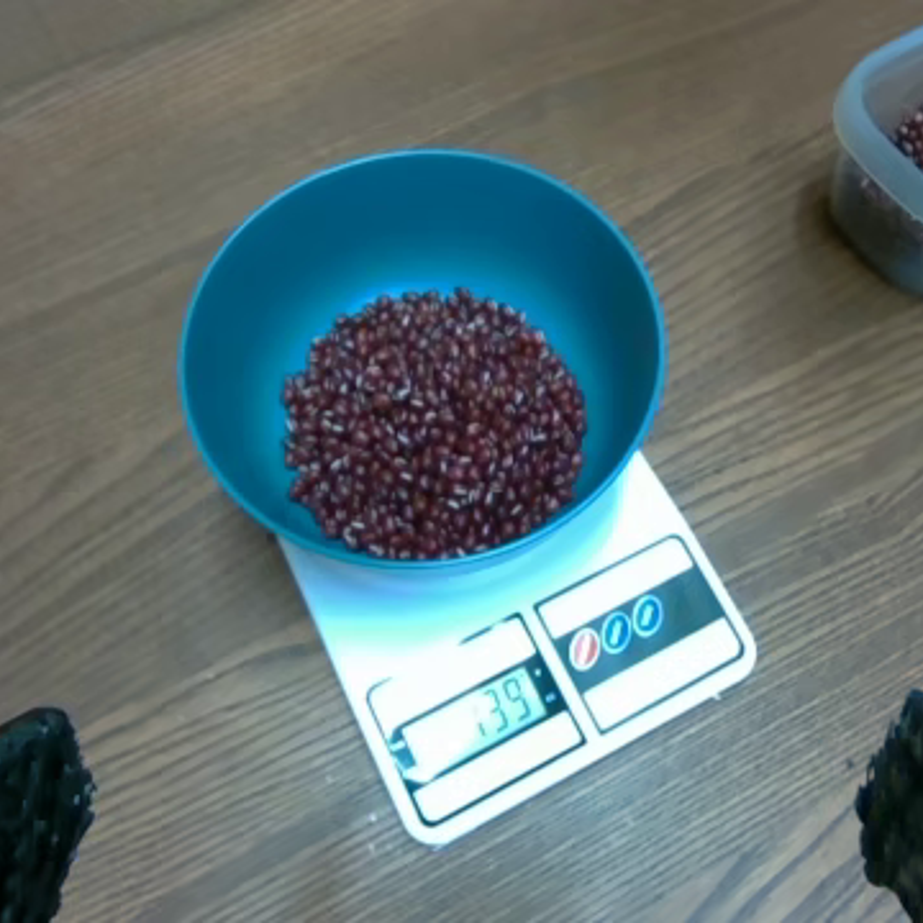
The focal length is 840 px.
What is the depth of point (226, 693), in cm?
34.1
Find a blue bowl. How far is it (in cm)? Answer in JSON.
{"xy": [414, 219], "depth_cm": 34.6}
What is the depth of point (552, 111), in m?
0.475
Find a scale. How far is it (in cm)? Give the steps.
Position in the image: (521, 662)
Edge pixels: (350, 699), (693, 538)
Size in pixels = √((693 − 350)² + (699 − 538)²) = 379 px
True size ≈ 15.2 cm
Distance from the camera = focal length × true size ÷ size in pixels = 840 × 15.2 ÷ 379 = 33.7 cm
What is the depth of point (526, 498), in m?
0.319
